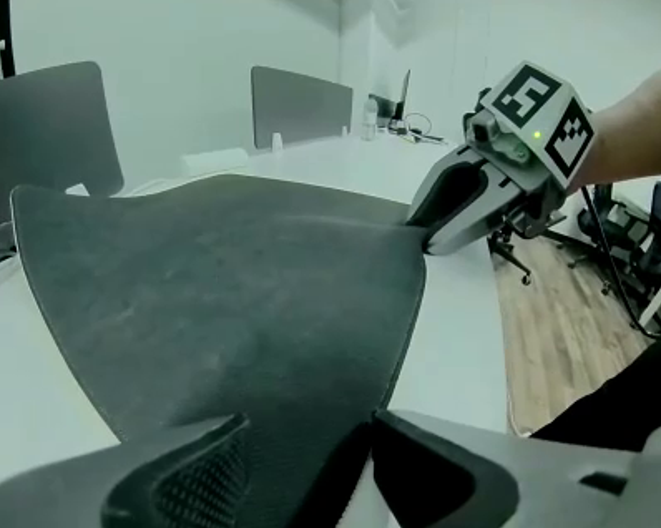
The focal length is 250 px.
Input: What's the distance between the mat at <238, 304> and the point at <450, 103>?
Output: I'd say 2843 millimetres.
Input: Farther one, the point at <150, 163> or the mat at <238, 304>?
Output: I'd go with the point at <150, 163>.
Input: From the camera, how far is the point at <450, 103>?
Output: 2157 millimetres, roughly.
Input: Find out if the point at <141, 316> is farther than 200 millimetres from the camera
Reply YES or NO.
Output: NO
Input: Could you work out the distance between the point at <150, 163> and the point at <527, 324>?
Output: It comes to 1823 millimetres.
